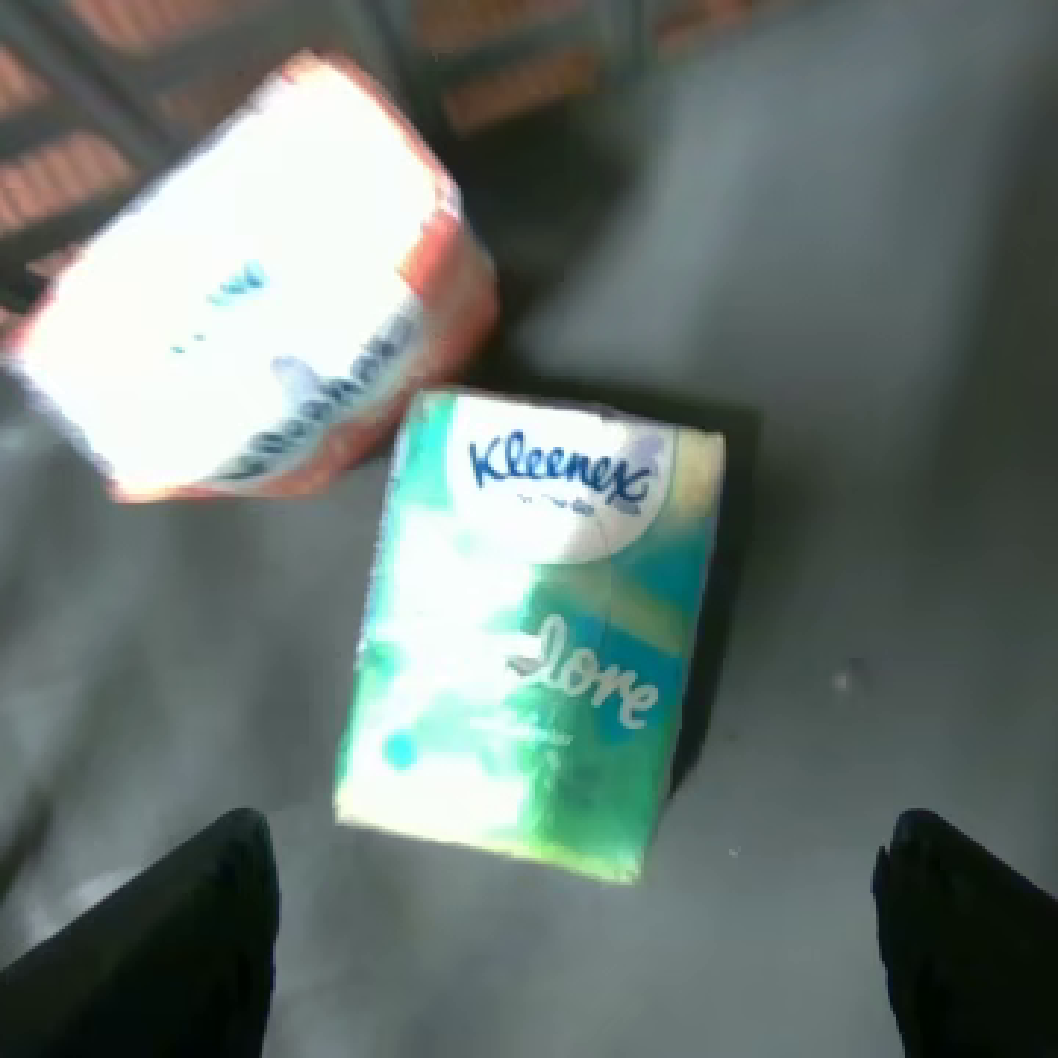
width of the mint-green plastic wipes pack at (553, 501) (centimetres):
5.3
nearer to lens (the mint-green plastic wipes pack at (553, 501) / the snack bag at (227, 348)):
snack bag
